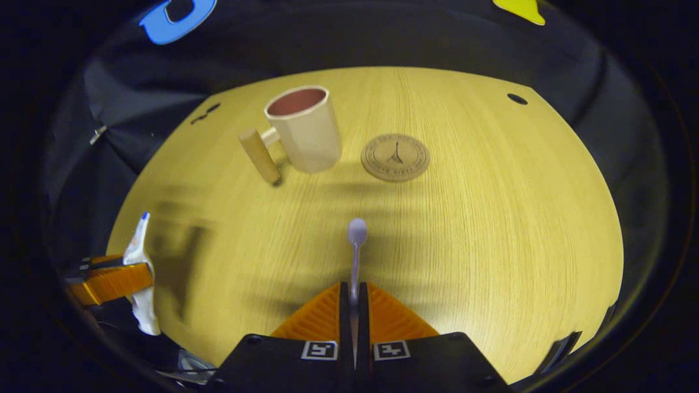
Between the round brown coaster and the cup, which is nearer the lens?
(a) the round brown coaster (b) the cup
(b) the cup
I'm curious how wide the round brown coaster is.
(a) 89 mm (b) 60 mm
(a) 89 mm
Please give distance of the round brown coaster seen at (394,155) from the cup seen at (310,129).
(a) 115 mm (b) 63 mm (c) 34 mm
(a) 115 mm
